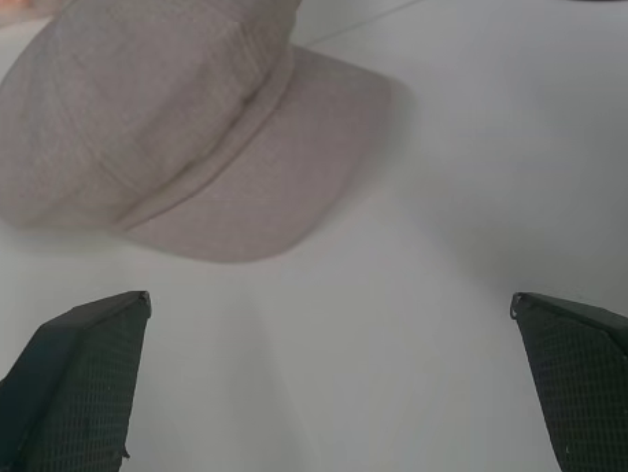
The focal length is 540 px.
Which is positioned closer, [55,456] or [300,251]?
[55,456]

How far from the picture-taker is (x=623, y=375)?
0.073 metres

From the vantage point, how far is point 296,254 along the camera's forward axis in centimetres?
25.3

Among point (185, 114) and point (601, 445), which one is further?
point (185, 114)

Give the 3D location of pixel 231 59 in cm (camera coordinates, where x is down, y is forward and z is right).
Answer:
(-7.7, 23.9, -3.7)

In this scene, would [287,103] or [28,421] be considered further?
[287,103]

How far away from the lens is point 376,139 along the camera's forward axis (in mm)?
285

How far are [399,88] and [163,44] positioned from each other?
13.3cm

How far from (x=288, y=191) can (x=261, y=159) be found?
2.4cm

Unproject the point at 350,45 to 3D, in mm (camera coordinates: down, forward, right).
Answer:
(-112, 327, 21)

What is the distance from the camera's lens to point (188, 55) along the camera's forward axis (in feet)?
0.750

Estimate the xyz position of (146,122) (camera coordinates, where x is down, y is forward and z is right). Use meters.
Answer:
(-0.049, 0.233, -0.073)

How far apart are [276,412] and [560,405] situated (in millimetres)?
144

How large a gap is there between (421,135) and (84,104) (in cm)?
16.2

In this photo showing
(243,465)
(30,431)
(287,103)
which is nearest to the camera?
(30,431)

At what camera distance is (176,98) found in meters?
0.235

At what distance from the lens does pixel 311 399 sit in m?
0.214

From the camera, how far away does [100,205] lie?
9.90 inches

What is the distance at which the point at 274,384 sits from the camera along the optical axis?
0.221m

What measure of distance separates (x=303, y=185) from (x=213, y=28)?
84mm

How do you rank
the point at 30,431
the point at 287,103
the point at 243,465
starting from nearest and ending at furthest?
the point at 30,431, the point at 243,465, the point at 287,103

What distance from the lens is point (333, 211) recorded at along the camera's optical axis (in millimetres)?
263

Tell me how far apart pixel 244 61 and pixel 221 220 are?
75mm
